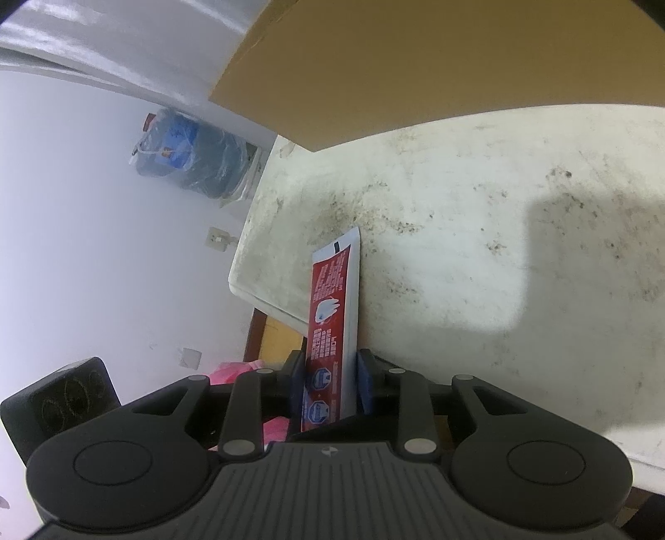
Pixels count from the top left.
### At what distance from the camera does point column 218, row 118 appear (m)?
roughly 0.724 m

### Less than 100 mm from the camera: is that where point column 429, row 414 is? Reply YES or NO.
YES

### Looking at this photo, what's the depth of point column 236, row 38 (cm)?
roughly 41.1 cm

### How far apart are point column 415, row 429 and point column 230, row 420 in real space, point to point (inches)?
roughly 1.7 in

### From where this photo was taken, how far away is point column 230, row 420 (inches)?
roughly 2.5 in

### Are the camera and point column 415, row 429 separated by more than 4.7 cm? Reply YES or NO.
YES

